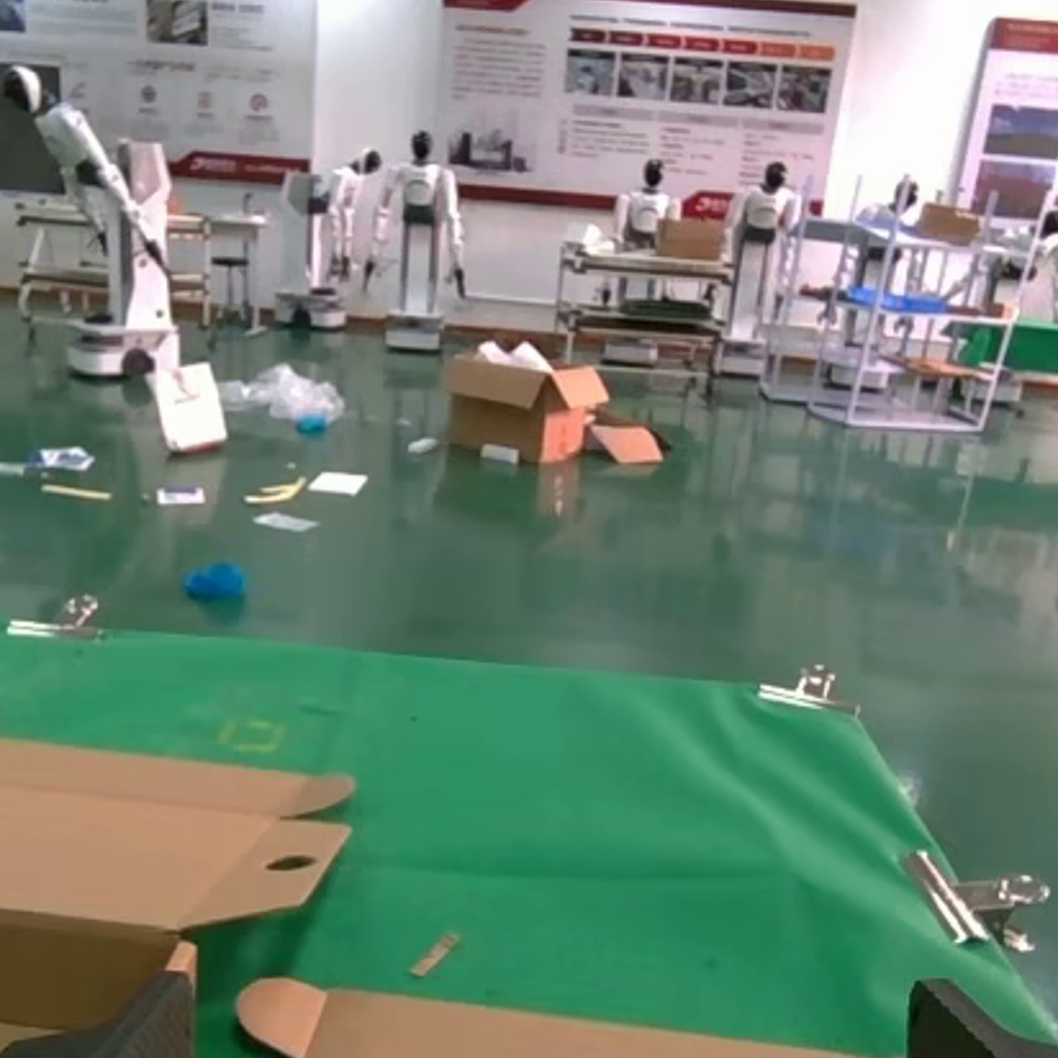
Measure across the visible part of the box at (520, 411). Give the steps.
True span: about 58.6 cm
Endpoints: (452, 404), (585, 418)
Apparent span = sqrt((585 - 452)^2 + (418 - 404)^2) = 134 px
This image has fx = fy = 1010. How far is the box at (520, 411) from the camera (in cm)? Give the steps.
Distance = focal length * true span / apparent span = 1010 * 58.6 / 134 = 441.7 cm
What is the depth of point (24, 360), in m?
5.289
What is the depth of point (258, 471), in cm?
385.5
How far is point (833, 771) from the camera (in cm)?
68.9
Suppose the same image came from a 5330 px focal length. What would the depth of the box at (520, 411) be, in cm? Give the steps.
Distance = focal length * true span / apparent span = 5330 * 58.6 / 134 = 2330.9 cm
